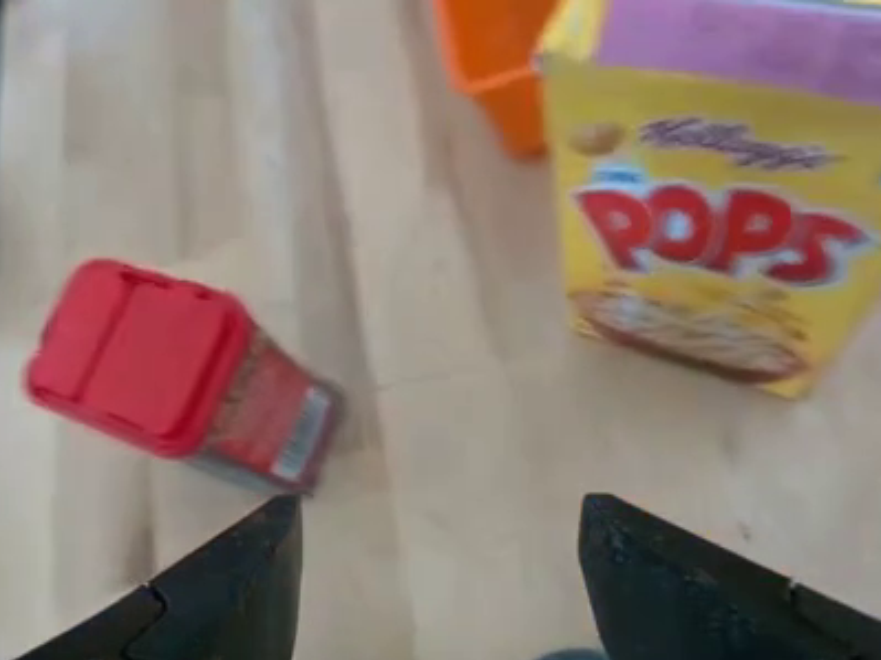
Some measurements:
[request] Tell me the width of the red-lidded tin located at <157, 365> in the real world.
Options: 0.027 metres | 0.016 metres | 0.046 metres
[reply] 0.046 metres
